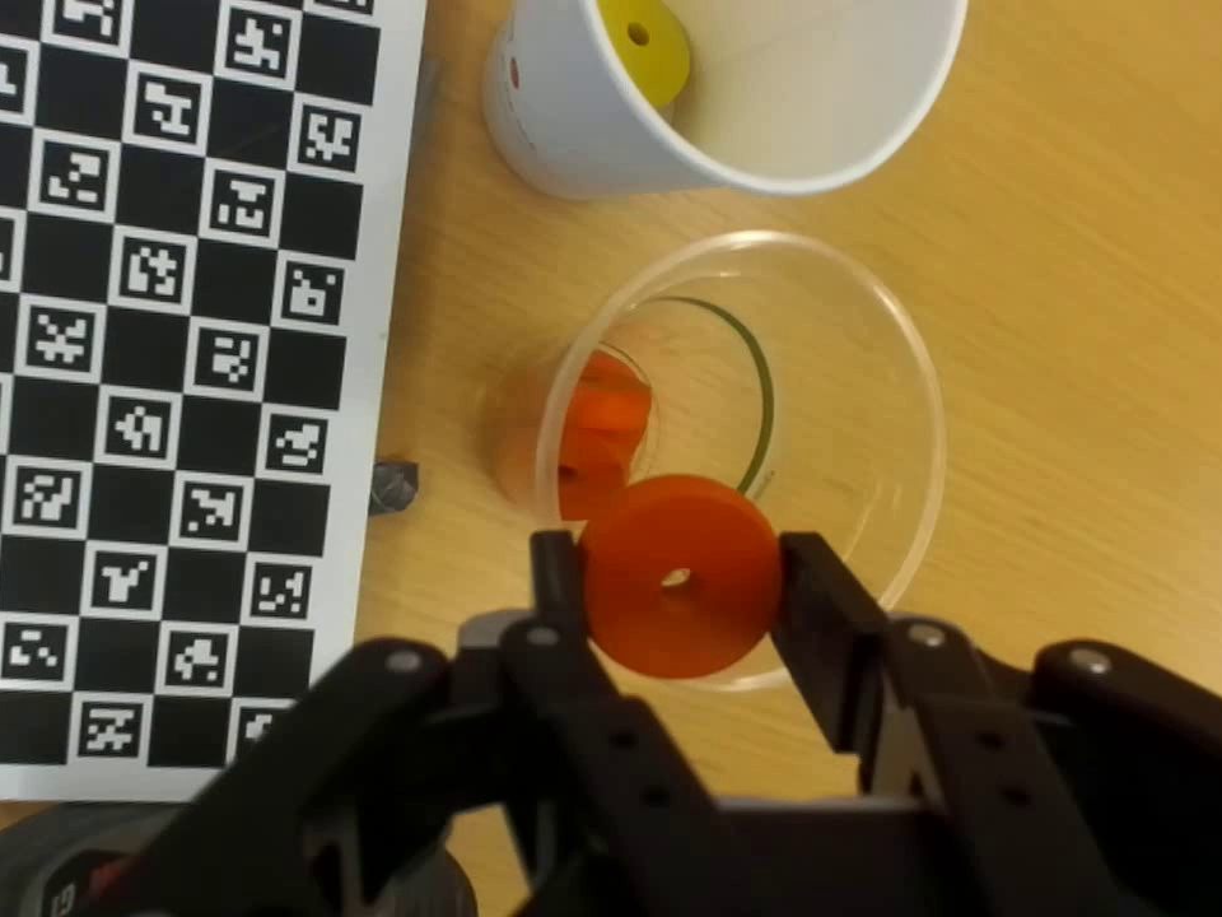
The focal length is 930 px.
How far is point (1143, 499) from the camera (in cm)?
35.5
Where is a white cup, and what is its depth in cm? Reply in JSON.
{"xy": [825, 77], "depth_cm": 21.4}
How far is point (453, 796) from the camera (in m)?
0.119
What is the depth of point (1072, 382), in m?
0.338
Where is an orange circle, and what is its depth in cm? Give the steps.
Location: (677, 604)
Endpoints: (681, 475), (681, 679)
Size in the image = 679 - 475 = 204 px
True size ≈ 3.5 cm
Distance from the camera = focal length × true size / size in the image = 930 × 3.5 / 204 = 16.0 cm
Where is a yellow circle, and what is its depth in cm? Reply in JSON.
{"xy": [652, 45], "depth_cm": 25.7}
